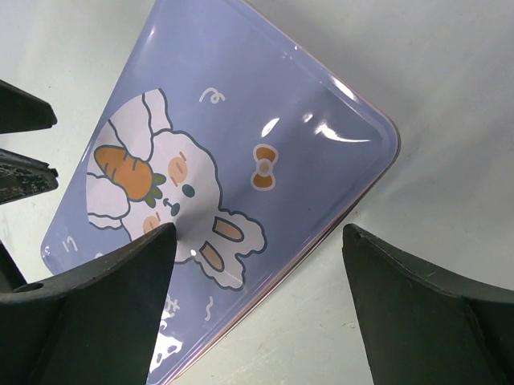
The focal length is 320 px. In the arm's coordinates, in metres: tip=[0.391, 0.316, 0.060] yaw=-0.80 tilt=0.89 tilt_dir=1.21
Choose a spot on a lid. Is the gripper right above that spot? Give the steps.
Lid: pixel (241, 104)
Spot straight below the gripper: (258, 230)
Error right in the picture ≈ 0.000 m
Error up in the picture ≈ 0.056 m
Picture right, in the arm's axes = (cos(yaw), sin(yaw)) = (cos(-0.80), sin(-0.80)) = (0.697, -0.717)
Picture up, in the arm's axes = (-sin(yaw), cos(yaw)) = (0.717, 0.697)
Move = error right * picture right + error up * picture up = 0.000 * (0.697, -0.717) + 0.056 * (0.717, 0.697) = (0.040, 0.039) m
Goal = tip + move = (0.391, 0.316) + (0.040, 0.039) = (0.431, 0.355) m
Length of the move = sqrt(0.040^2 + 0.039^2) = 0.056 m
Lined up (within 0.02 m)? 0.056 >= 0.02, so no
